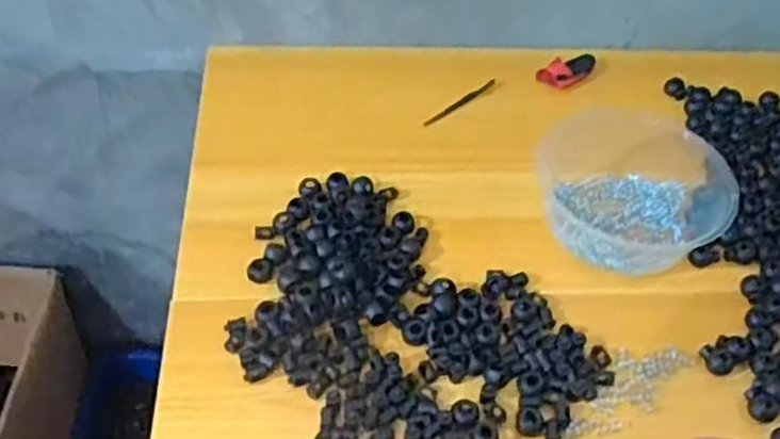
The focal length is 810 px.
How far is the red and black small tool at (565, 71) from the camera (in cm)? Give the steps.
Opposite edges: (539, 81), (593, 55)
Actual size across the view ≈ 5.4 cm
Apparent size = √((593 − 539)² + (81 − 55)²) = 60 px
Depth = focal length × actual size / apparent size = 810 × 5.4 / 60 = 72.9 cm
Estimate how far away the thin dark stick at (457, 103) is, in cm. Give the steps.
Opposite edges: (422, 125), (495, 81)
Actual size across the view ≈ 7.3 cm
Apparent size = √((495 − 422)² + (125 − 81)²) = 85 px
Depth = focal length × actual size / apparent size = 810 × 7.3 / 85 = 69.6 cm
